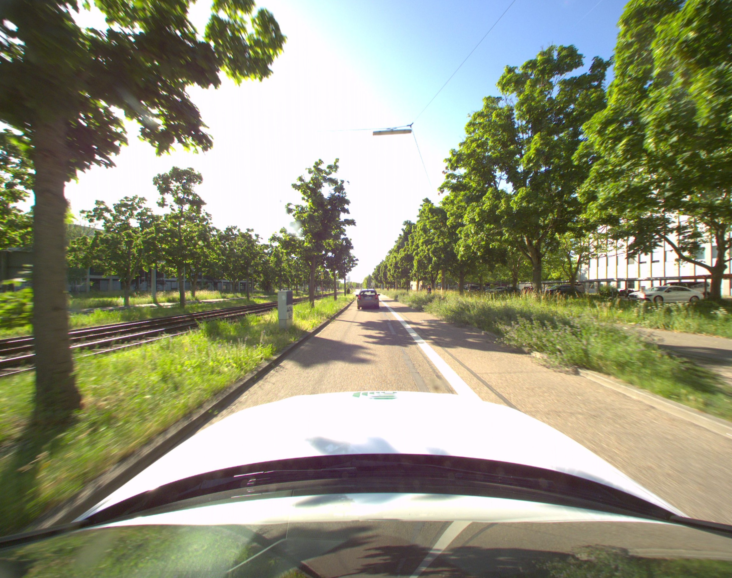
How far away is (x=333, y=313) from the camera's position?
15.5 m

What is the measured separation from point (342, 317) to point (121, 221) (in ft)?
104

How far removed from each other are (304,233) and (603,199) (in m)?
12.6

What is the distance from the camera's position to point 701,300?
17037 millimetres

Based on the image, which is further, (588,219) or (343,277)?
(343,277)

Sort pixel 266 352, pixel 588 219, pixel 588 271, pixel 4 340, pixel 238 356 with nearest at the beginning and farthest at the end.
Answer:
pixel 238 356, pixel 266 352, pixel 4 340, pixel 588 219, pixel 588 271

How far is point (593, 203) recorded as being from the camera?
7.57 m

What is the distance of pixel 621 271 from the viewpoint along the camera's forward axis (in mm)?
52229

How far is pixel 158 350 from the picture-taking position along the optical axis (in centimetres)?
657

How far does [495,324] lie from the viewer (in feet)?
26.9

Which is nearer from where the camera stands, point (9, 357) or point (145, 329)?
point (9, 357)

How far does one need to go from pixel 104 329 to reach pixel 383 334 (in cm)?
1245

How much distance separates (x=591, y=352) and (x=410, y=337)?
15.4ft

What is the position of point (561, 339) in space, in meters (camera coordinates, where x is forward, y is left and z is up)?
(5.37, -3.72, -1.01)

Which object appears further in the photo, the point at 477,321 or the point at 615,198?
the point at 477,321

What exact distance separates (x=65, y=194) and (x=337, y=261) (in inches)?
839

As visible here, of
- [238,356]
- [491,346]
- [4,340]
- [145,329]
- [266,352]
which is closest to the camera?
[238,356]

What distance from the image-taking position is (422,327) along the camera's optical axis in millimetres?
10446

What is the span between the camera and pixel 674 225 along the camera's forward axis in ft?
28.9

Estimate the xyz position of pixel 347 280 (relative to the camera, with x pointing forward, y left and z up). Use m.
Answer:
(39.67, 3.46, 1.03)

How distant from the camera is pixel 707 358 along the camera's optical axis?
5.02 m

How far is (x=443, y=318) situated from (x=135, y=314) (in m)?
17.3

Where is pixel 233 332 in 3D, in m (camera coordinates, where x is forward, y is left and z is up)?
(8.86, 4.44, -1.43)
